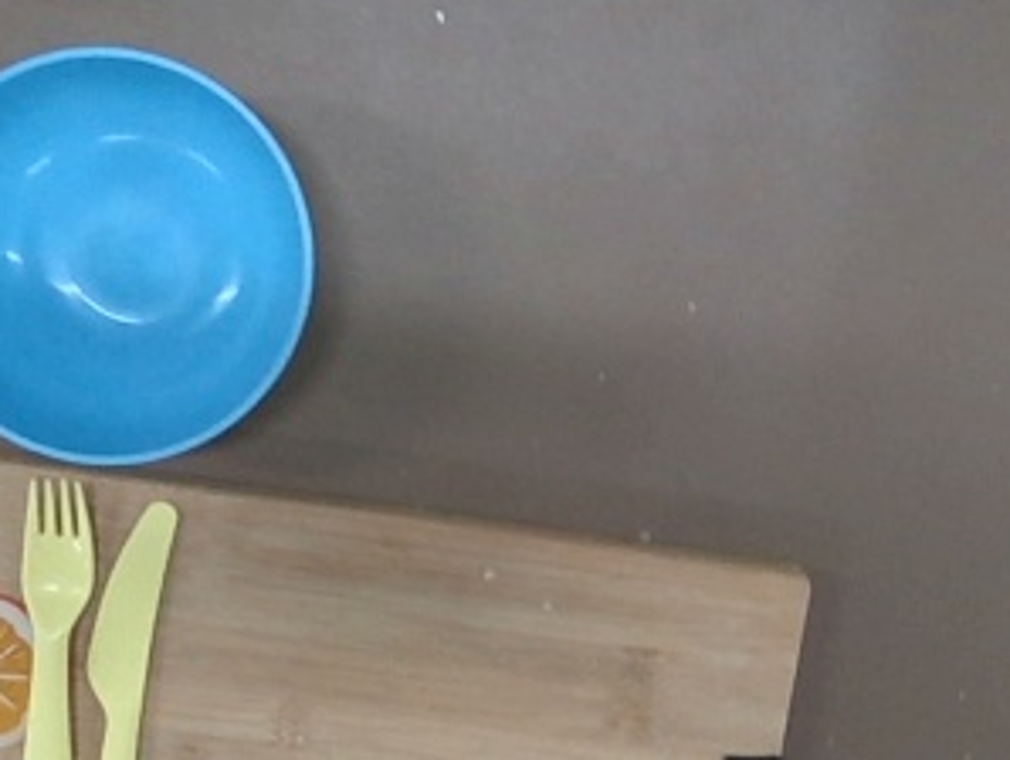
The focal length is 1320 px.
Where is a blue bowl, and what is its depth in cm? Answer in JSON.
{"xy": [103, 225], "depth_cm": 45.9}
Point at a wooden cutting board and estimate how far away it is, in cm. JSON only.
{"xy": [442, 741], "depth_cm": 47.8}
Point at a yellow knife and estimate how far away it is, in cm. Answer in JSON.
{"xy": [123, 629], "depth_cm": 47.1}
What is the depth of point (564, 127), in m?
0.472
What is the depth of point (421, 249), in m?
0.476
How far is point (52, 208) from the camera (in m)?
0.453
